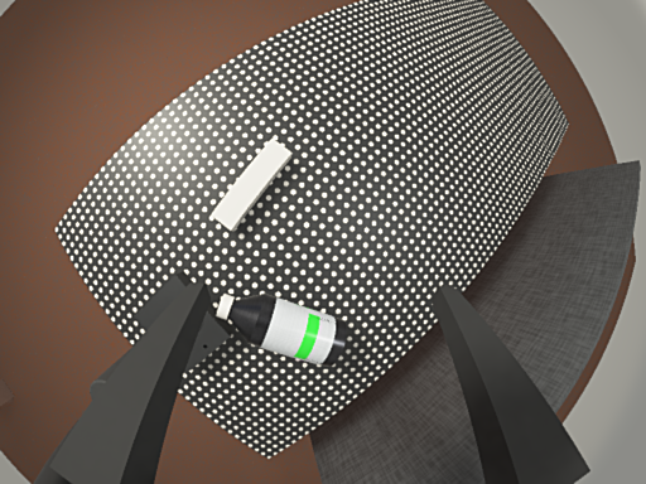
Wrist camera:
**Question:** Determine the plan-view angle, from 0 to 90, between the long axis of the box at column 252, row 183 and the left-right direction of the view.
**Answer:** 53 deg

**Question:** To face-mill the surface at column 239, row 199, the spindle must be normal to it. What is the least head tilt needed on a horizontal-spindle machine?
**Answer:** 90 deg

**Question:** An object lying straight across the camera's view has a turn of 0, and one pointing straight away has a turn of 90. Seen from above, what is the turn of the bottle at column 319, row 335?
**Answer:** 22 deg

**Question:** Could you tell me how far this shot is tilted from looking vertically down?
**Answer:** 11 deg

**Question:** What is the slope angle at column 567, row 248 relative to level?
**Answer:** 90 deg

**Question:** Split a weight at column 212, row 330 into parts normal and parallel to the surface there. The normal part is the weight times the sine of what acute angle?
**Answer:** 89 deg

